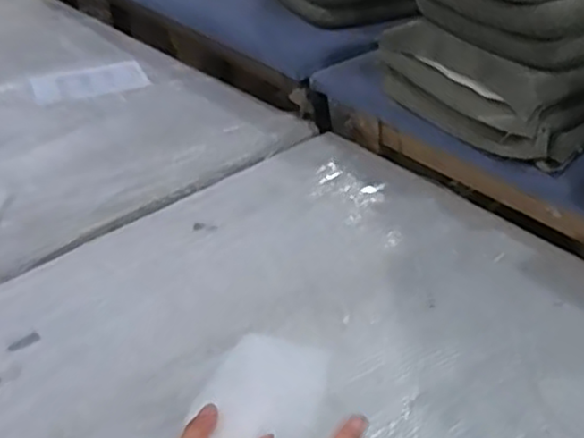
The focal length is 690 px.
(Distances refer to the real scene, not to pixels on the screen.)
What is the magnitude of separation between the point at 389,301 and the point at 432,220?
25.3 cm

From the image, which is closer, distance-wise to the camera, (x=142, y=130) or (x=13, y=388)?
(x=13, y=388)

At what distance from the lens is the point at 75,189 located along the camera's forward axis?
5.314 ft

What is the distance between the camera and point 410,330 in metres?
1.18

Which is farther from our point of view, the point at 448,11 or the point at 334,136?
the point at 334,136

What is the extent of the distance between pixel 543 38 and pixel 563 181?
0.920ft

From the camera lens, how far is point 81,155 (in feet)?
5.80

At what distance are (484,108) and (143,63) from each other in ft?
4.01

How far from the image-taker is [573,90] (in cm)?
125.8

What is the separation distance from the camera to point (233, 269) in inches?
53.27

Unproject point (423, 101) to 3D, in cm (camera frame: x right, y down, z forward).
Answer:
(30.2, -26.5, 153.0)

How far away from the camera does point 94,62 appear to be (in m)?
2.18

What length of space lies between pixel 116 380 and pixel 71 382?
0.232ft

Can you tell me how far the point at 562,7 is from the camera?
1.21 meters

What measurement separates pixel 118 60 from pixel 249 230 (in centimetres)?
98.0

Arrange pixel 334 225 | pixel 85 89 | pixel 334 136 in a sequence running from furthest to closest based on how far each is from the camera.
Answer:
pixel 85 89 → pixel 334 136 → pixel 334 225

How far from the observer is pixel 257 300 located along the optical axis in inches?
49.97

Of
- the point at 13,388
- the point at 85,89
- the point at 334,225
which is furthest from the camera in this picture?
the point at 85,89

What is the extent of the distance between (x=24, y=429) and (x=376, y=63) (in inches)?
40.42

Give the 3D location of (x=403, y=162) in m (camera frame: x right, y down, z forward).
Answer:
(0.283, -0.140, 1.685)

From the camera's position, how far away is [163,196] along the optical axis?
157.3 cm

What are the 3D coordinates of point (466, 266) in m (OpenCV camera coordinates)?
(0.339, 0.092, 1.287)

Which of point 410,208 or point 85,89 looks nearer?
point 410,208
